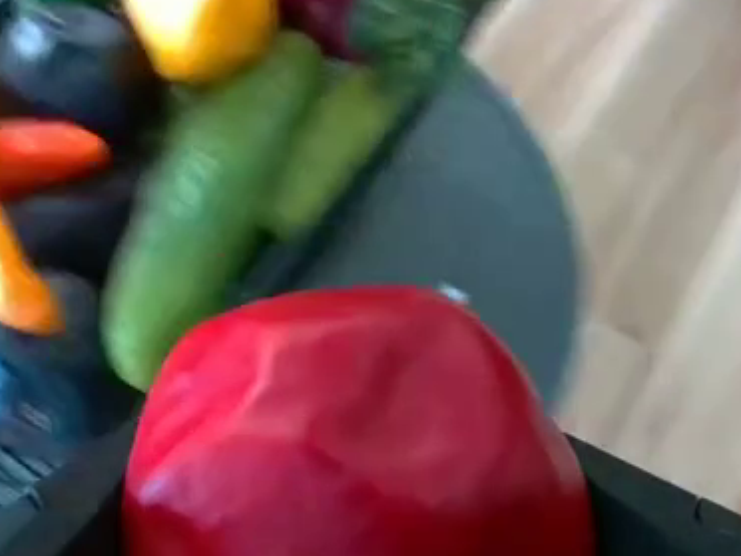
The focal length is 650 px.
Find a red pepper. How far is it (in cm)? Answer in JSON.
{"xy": [357, 529], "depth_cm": 6.6}
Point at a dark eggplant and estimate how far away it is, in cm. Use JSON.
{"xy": [74, 72], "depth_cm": 23.4}
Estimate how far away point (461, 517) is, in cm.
6.7
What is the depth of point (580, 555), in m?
0.075
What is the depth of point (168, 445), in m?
0.075
